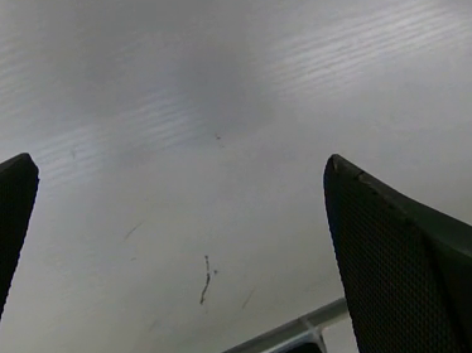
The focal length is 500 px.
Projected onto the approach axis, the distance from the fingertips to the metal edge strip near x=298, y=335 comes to 0.9 in.
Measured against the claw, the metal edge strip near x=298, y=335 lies right.
